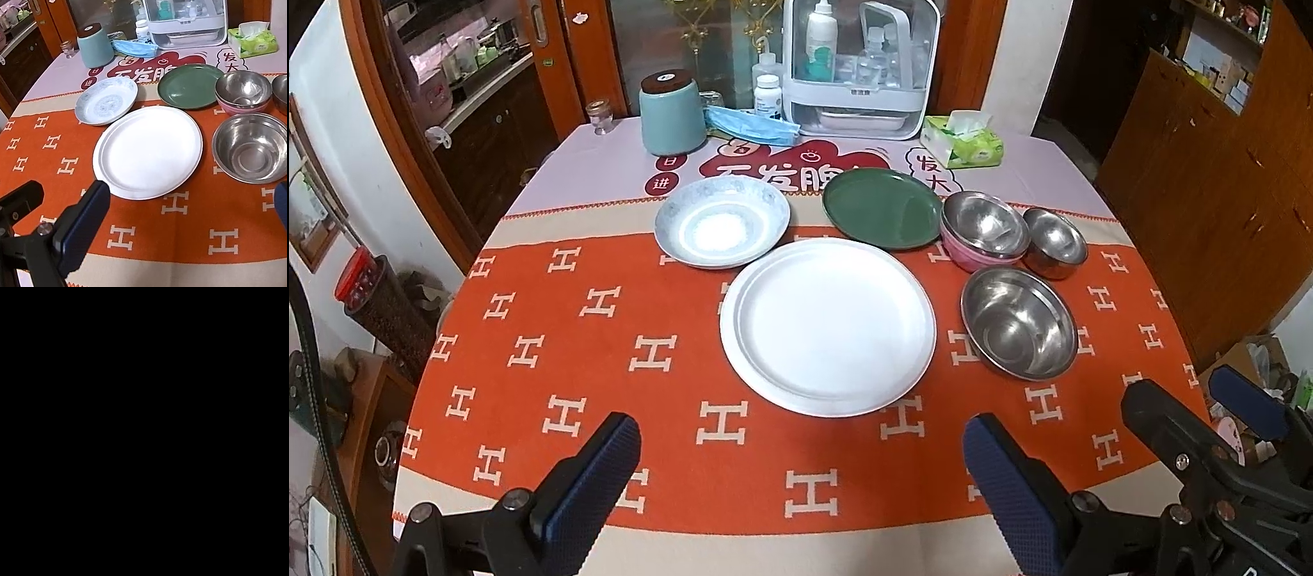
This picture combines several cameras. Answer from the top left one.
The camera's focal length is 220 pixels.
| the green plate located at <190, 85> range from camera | 21.5 inches. |
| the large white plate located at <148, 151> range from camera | 18.1 inches. |
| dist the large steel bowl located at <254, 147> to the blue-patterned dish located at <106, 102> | 15.4 inches. |
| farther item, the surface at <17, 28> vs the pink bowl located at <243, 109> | The surface at <17, 28>. |
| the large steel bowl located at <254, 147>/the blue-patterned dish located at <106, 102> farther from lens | The blue-patterned dish. |
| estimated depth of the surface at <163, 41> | 26.8 inches. |
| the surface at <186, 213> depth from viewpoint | 14.2 inches. |
